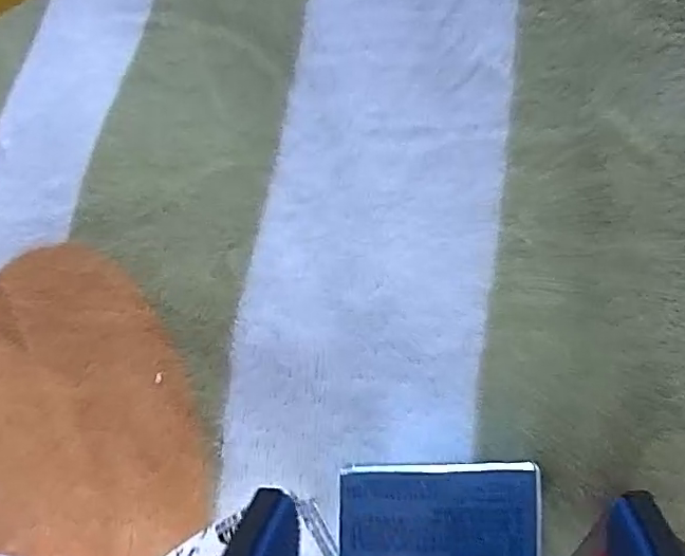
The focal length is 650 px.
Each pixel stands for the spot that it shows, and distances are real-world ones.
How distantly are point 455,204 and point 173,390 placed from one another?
8.4 cm

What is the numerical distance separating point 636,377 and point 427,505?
5.5cm

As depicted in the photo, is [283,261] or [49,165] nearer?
[283,261]

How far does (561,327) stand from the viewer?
0.136 m

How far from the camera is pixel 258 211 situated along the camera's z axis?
17.0 cm

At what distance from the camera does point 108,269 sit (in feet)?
0.592

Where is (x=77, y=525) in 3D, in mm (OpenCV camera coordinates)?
(-74, 64, 157)

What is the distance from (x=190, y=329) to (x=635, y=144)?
12.0 centimetres

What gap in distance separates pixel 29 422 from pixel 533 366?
0.142m

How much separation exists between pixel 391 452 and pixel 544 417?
0.115ft

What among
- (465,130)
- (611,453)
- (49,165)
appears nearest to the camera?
(611,453)

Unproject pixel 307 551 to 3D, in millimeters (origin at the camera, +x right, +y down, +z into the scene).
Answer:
(-8, 54, 122)

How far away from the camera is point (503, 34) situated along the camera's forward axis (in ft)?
0.523

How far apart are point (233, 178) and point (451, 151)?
60 mm

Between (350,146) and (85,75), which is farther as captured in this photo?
(85,75)

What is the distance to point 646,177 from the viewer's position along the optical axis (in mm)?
138

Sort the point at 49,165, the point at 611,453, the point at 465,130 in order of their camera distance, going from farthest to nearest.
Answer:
the point at 49,165
the point at 465,130
the point at 611,453

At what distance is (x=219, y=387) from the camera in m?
0.159

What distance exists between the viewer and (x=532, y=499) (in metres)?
0.103

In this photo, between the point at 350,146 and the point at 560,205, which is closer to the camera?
the point at 560,205

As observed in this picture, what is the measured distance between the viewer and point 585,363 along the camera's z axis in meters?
0.132

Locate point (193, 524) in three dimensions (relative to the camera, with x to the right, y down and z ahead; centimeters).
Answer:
(-3.8, 5.9, 14.8)

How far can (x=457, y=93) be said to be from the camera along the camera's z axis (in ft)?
0.526
